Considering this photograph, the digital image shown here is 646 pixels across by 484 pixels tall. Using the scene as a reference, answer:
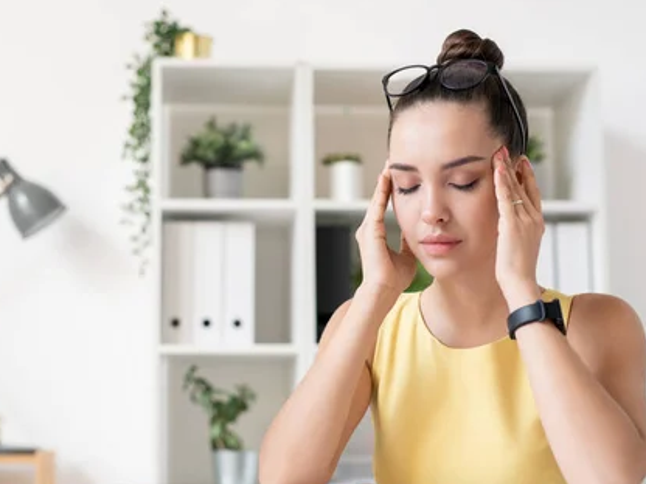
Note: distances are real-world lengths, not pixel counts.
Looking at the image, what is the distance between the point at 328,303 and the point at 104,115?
89cm

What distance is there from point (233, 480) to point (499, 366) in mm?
1316

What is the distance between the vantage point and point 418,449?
5.03 feet

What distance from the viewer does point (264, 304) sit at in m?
3.10

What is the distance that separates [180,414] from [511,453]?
5.55 feet

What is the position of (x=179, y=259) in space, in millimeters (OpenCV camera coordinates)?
(-353, 44, 2773)

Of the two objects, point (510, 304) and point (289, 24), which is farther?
point (289, 24)

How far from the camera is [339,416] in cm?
148

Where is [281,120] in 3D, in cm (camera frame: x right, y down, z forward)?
(-12, -34, 320)

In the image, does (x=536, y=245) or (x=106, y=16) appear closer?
(x=536, y=245)

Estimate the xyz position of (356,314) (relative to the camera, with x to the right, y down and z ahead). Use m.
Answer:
(0.04, 0.10, 1.52)

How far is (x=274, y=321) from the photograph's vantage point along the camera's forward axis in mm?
3104

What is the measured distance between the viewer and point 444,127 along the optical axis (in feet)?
5.08

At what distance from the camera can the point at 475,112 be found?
5.13 feet

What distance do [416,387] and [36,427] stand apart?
5.80 ft

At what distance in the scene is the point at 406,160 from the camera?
1545 millimetres

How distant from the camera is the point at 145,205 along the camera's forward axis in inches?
120

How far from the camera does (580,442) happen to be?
1304 millimetres

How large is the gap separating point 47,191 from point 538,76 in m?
1.29

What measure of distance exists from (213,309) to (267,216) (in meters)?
0.29

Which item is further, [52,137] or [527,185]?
[52,137]
